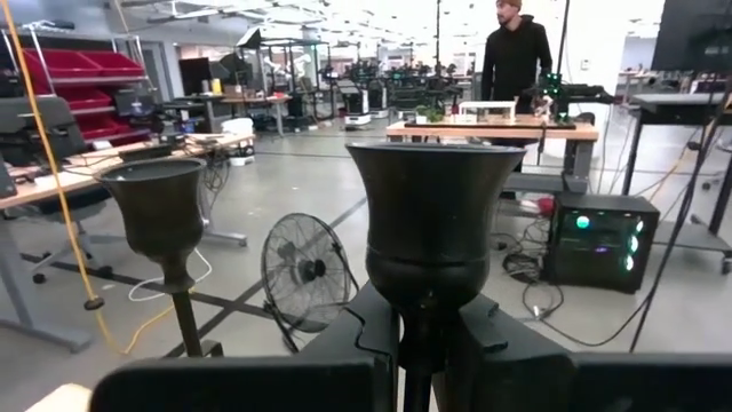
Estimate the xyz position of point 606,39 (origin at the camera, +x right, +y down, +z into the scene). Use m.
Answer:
(2.294, -1.641, 3.532)

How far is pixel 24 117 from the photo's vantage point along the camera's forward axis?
202.6cm

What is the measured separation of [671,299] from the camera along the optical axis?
204.1 cm

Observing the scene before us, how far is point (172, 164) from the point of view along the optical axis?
12.8 centimetres

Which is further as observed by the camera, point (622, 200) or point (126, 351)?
point (622, 200)

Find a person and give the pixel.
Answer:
[516, 57]

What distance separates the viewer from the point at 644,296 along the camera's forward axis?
2.054 m

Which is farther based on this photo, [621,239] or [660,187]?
[660,187]

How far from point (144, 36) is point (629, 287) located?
5922 mm

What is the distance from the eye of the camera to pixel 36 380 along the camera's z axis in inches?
63.02

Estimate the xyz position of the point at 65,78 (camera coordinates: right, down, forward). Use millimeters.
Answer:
(-2941, -1273, 3552)

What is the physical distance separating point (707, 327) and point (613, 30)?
2919 millimetres

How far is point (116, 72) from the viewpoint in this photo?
12.990 ft

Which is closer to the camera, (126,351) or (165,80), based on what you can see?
(126,351)

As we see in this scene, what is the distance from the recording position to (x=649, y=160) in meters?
3.594

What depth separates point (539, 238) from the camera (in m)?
2.481

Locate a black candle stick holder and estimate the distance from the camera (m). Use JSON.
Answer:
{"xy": [435, 218], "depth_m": 0.070}

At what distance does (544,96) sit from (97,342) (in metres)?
2.958

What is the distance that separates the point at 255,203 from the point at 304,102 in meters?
2.650
